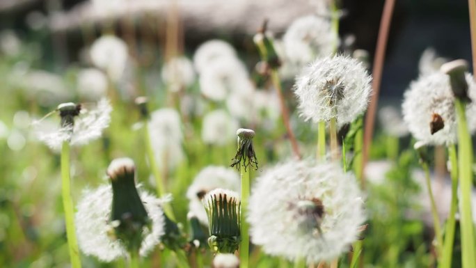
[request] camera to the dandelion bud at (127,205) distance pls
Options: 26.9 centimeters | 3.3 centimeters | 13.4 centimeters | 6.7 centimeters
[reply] 26.9 centimeters
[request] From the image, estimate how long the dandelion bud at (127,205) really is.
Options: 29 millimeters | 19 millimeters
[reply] 29 millimeters
